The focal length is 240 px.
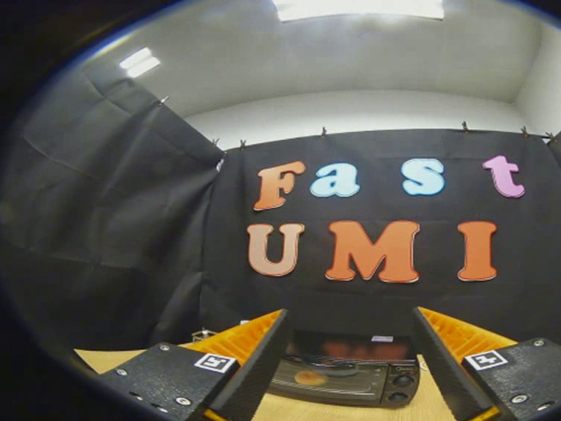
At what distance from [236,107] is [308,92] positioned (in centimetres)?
85.9

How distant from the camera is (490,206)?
727 mm

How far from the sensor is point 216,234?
126.8cm

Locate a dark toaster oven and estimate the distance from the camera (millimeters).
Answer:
(346,376), 334 millimeters

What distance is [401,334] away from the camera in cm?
70.6

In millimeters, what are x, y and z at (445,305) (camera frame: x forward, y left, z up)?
(674, -580, -405)

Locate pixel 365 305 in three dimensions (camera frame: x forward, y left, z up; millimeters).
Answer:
(821, -306, -419)

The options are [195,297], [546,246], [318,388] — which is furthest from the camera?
[195,297]

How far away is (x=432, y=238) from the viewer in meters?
0.801

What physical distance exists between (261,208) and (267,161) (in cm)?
32.2

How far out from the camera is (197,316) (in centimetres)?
111.9

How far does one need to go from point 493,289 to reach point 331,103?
2296mm

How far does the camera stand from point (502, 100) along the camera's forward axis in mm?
1666

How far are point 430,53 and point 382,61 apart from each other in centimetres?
50.2

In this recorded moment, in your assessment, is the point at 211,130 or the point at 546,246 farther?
the point at 211,130

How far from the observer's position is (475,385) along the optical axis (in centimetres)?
4.0

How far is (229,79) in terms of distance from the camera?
2.297m

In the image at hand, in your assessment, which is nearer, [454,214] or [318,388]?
[318,388]
